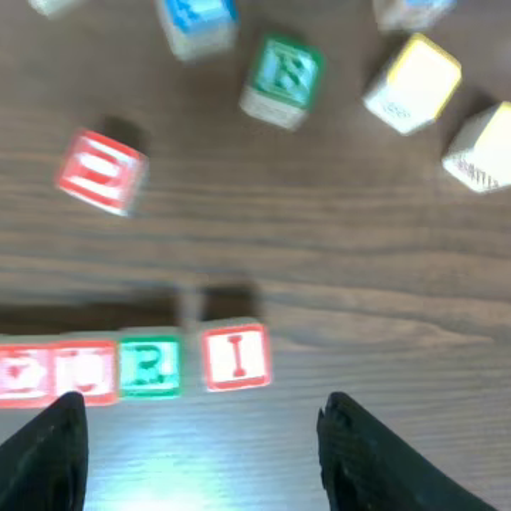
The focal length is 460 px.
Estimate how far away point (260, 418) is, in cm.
25.1
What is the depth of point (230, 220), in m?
0.252
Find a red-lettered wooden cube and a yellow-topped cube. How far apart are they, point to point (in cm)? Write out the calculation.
Red-lettered wooden cube: pixel (105, 168), depth ≈ 21.8 cm
Yellow-topped cube: pixel (500, 141), depth ≈ 23.1 cm
Gap in the image plane ≈ 19.7 cm
Depth gap = 23.1 - 21.8 = 1.3 cm
Total distance = sqrt(gap in the image plane^2 + depth gap^2) = sqrt(19.7^2 + 1.3^2) = 19.7 cm
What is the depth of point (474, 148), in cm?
23.1
